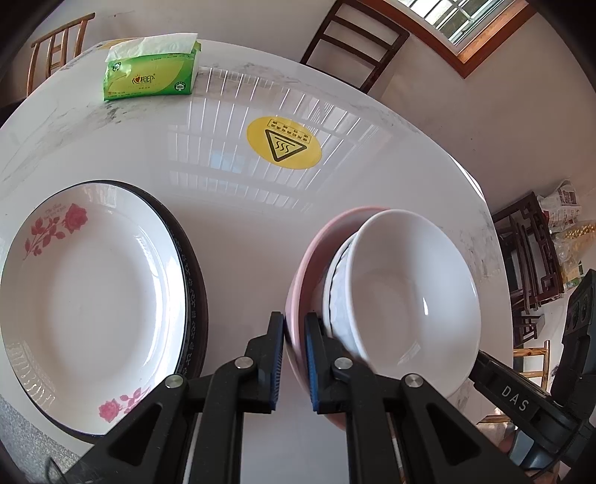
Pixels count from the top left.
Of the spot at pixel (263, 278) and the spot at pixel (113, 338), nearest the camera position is the spot at pixel (113, 338).
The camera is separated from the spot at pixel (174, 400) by 0.054 m.
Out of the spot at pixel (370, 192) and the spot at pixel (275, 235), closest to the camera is the spot at pixel (275, 235).
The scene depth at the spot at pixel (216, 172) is 0.206 m.
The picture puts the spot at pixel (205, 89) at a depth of 0.245 m.
